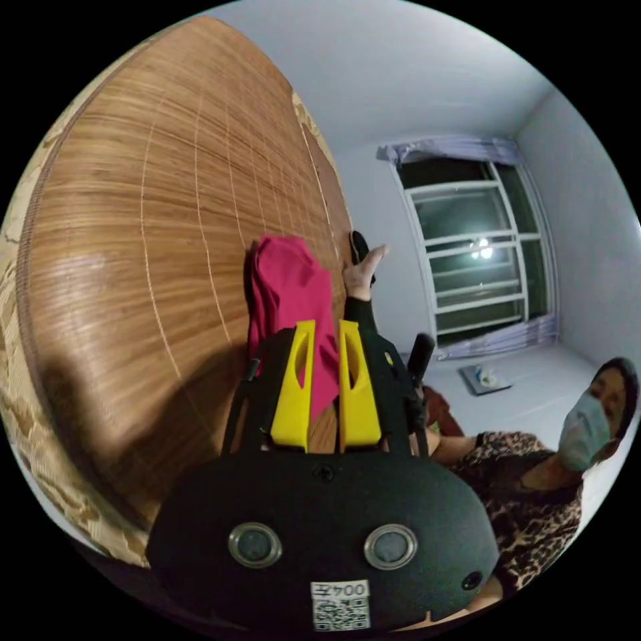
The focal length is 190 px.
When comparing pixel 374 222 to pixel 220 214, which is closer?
pixel 220 214

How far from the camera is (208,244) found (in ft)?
0.608

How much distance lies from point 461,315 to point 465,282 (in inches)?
18.20

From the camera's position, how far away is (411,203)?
1935 millimetres

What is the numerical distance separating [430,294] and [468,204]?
4.705 ft

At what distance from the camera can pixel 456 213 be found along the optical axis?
1.862 metres

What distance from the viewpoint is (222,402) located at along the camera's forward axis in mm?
175

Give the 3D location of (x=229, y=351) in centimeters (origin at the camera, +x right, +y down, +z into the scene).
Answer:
(-10.8, 2.8, 20.1)

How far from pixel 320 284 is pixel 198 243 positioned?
30.1 cm

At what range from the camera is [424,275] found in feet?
6.948

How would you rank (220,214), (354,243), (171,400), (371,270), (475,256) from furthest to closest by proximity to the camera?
(475,256) → (354,243) → (371,270) → (220,214) → (171,400)

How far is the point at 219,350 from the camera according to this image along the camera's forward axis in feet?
0.614

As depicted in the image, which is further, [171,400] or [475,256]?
[475,256]

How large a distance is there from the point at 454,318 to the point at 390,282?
3.497 ft

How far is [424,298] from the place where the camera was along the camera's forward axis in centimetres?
217.8

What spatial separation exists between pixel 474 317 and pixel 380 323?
4.588 ft

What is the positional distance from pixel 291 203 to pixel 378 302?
2071 millimetres

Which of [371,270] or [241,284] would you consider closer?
[241,284]

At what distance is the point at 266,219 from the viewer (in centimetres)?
30.6

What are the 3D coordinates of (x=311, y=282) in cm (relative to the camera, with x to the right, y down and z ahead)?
(-2.4, -9.8, 40.3)

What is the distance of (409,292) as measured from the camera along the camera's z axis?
2.209 metres

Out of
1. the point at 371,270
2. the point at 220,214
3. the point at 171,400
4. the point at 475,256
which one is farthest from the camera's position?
the point at 475,256

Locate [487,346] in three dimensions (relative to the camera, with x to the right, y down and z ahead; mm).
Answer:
(2191, 257, 1927)
